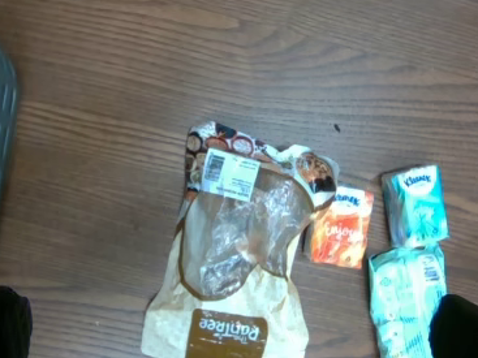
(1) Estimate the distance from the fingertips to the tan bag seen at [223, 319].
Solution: Approximately 0.298m.
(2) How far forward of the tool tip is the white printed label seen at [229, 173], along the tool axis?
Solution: Approximately 0.264m.
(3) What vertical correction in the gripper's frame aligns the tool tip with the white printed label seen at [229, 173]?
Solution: 0.102m down.
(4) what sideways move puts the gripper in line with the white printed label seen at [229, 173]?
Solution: 0.002m to the right.
